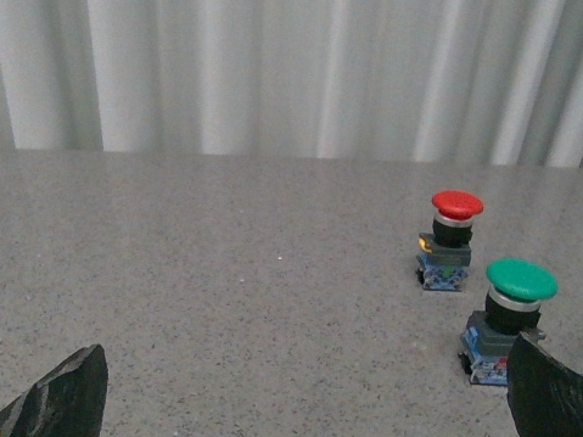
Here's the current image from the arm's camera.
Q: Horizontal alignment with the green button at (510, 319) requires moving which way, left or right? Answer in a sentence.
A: Horizontally, the green button at (510, 319) is offset from the gripper to the right.
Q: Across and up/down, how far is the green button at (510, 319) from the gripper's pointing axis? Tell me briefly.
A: Move 13.9 cm to the right and 10.3 cm down.
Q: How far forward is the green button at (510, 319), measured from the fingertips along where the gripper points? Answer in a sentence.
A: Ignoring sideways offset, the green button at (510, 319) is ahead of the fingertips along the approach axis by 14.5 cm.
